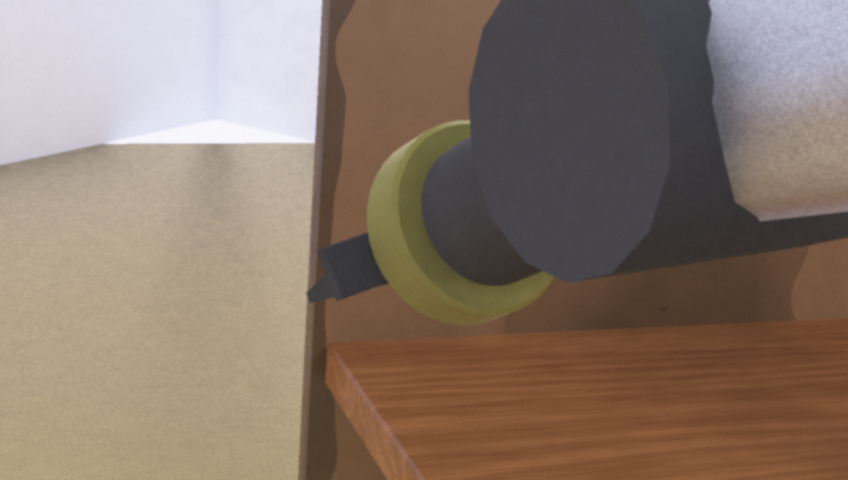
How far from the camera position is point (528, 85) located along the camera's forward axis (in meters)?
0.476

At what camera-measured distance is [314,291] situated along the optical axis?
0.706 metres

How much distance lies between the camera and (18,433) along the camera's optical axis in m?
2.665

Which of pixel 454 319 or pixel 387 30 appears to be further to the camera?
pixel 387 30

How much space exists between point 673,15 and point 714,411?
1.686 ft

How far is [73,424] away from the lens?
2718 mm

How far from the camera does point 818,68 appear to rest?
0.400 metres

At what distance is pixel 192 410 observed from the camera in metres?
2.815

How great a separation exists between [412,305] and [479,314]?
29 mm

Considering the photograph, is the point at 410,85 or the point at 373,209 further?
the point at 410,85

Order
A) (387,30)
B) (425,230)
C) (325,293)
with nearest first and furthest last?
1. (425,230)
2. (325,293)
3. (387,30)

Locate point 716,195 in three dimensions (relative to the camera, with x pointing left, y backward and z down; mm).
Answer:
(-87, -443, -13)

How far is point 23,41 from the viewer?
440.0 cm

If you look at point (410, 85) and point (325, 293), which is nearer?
point (325, 293)

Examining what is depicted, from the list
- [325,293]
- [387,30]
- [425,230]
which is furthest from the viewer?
[387,30]

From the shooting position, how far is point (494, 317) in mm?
607

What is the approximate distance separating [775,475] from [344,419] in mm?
301

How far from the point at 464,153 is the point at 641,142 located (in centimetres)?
14.4

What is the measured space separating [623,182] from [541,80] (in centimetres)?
4.9

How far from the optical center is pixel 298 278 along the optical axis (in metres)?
3.610

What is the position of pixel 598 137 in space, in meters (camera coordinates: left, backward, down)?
(-0.053, -0.450, -0.031)

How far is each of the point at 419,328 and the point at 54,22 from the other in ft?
12.269

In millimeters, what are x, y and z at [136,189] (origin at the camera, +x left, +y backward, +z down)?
(830, -4276, -146)
